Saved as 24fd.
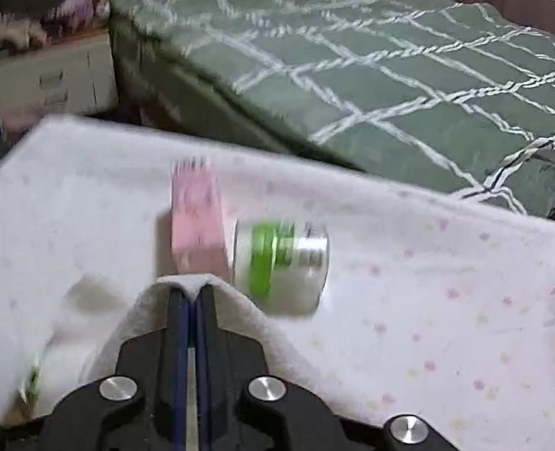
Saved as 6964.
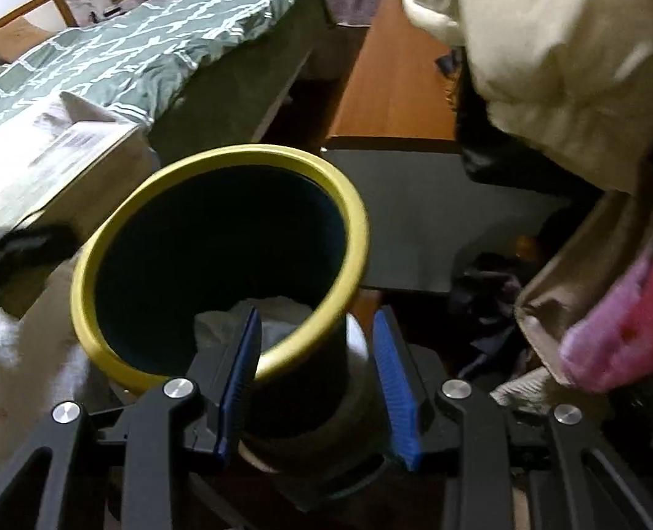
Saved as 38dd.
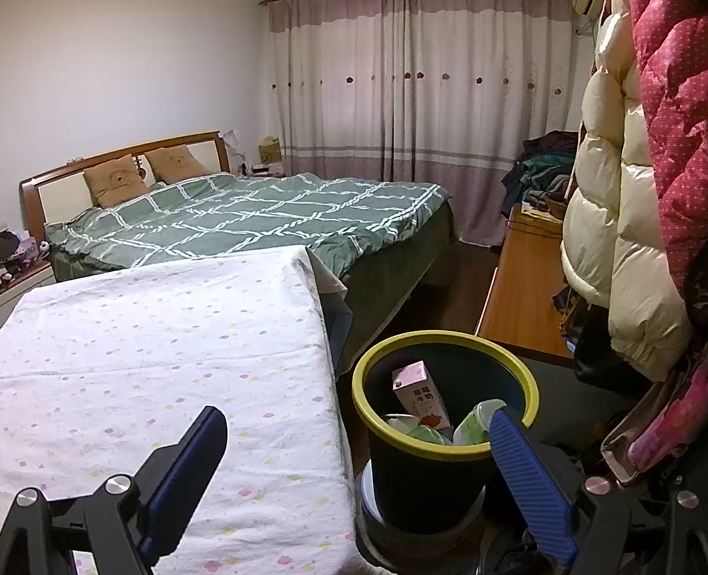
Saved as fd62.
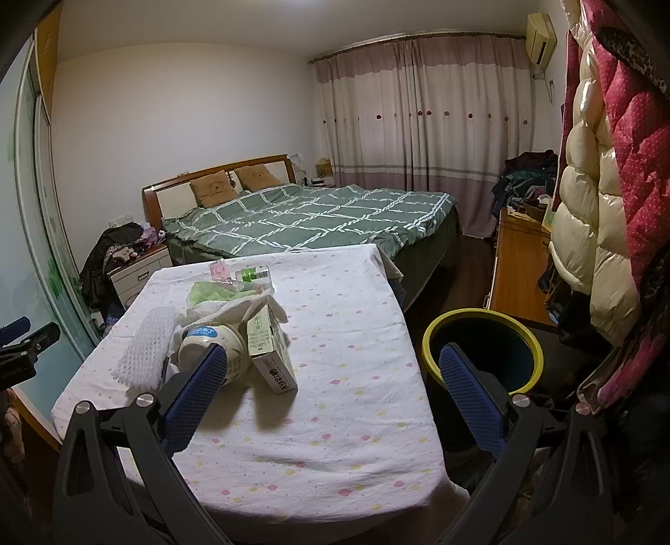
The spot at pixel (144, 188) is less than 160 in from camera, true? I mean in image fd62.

Yes

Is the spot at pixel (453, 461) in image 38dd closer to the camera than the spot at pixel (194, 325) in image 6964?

Yes

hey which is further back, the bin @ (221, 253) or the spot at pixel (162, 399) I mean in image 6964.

The bin @ (221, 253)

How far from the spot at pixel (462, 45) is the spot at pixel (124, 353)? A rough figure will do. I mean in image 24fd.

Around 70 in

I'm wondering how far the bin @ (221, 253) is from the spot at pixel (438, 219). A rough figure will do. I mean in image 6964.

Around 15 in

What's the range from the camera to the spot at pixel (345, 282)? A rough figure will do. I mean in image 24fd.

Around 15 in

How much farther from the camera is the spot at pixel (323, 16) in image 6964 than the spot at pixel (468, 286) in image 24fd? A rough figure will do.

54 in

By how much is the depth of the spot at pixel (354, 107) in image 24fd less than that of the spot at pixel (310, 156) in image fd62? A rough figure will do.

98 in

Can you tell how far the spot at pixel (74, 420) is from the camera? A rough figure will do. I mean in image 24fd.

Around 3 in

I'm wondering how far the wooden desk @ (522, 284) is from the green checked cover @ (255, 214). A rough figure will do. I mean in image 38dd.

Around 51 in

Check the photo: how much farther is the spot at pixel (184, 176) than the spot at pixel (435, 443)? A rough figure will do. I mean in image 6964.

Around 11 in

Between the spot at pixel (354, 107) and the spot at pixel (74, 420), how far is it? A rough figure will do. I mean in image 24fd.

Around 42 in

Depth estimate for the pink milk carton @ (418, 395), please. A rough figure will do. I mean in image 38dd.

Around 19 in

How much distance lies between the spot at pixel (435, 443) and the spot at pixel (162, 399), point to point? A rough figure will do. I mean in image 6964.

Around 2 in

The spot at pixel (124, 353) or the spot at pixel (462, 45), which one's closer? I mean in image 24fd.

The spot at pixel (124, 353)

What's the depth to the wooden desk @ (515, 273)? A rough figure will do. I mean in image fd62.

Around 33 in

